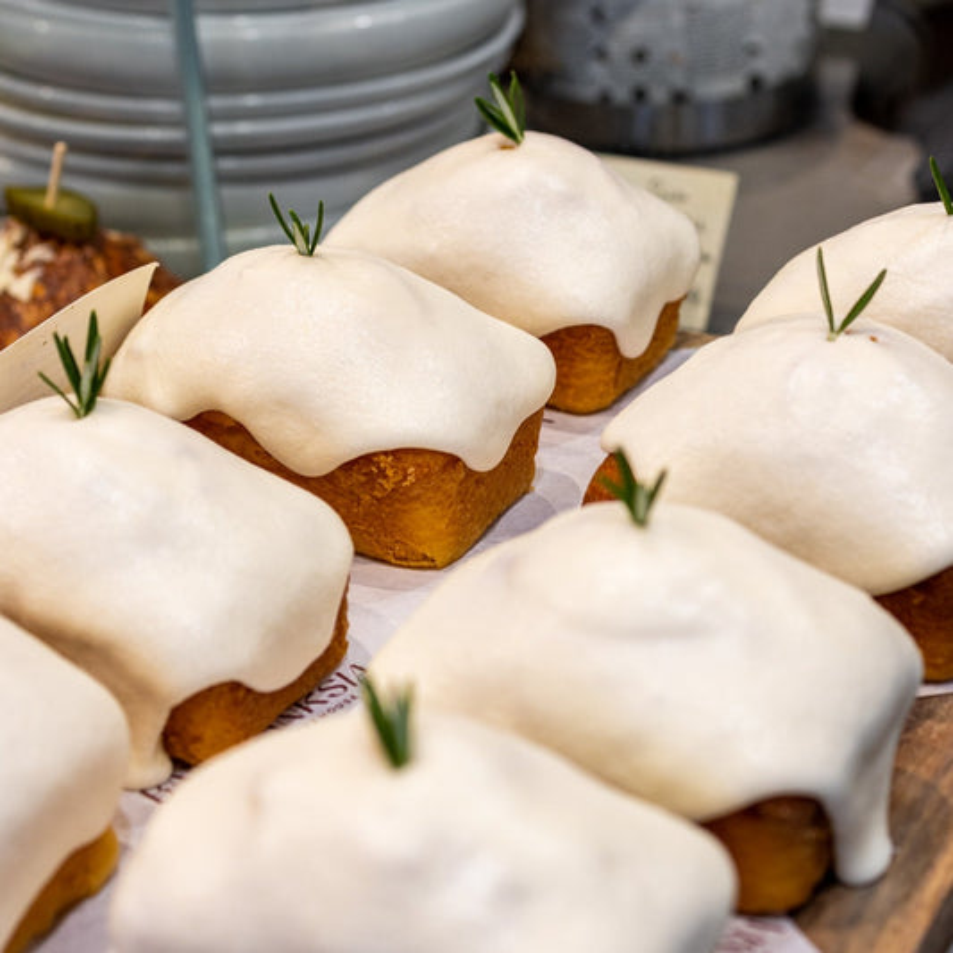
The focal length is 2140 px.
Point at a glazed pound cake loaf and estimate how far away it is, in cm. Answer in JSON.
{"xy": [682, 683], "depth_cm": 42.4}
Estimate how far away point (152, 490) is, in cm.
47.9
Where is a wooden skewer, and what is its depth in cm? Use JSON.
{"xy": [54, 176], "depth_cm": 66.2}
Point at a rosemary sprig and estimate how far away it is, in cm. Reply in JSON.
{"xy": [84, 376], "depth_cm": 49.1}
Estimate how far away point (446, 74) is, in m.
0.689
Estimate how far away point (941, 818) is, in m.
0.464
